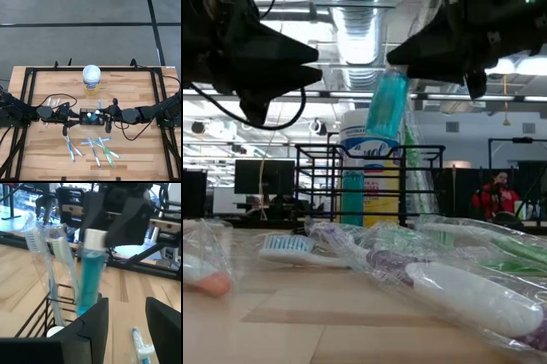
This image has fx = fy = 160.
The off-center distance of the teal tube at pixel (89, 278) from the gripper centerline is 4 cm left.
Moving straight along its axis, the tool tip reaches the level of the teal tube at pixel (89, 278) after 7 cm.
